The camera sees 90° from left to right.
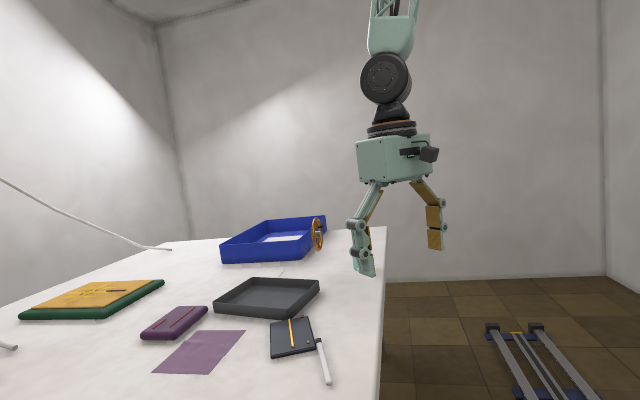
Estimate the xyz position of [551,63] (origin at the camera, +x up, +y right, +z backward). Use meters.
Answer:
(0.985, 1.671, -2.311)

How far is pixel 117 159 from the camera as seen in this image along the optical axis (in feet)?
7.950

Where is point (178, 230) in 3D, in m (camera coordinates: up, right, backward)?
(-0.287, -1.332, -3.013)

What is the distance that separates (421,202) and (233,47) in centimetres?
210.7

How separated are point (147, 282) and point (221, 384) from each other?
0.740 m

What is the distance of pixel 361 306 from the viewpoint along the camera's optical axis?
861 millimetres

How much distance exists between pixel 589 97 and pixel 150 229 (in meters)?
3.506

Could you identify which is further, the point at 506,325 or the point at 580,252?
the point at 580,252

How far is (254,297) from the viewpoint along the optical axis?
100.1 centimetres

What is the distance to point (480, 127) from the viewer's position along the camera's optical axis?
2472 millimetres

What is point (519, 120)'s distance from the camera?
7.897 feet

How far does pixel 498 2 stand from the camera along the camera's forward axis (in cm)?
233.0

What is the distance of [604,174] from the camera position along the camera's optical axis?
233.5 cm

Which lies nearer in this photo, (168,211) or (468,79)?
(468,79)

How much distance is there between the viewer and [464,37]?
2.409 m

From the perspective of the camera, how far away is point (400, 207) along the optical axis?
2.692 meters

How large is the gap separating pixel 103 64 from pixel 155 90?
0.525 metres

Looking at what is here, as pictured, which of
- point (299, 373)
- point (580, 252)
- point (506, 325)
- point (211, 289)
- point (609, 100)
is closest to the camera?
point (299, 373)

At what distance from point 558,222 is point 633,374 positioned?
1248 millimetres

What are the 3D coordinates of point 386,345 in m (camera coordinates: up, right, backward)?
(-0.860, 0.393, -1.892)

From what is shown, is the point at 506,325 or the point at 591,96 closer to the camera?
the point at 506,325

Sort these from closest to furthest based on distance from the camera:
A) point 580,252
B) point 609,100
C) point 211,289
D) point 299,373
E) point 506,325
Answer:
point 299,373, point 211,289, point 506,325, point 609,100, point 580,252

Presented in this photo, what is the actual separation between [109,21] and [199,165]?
50.78 inches
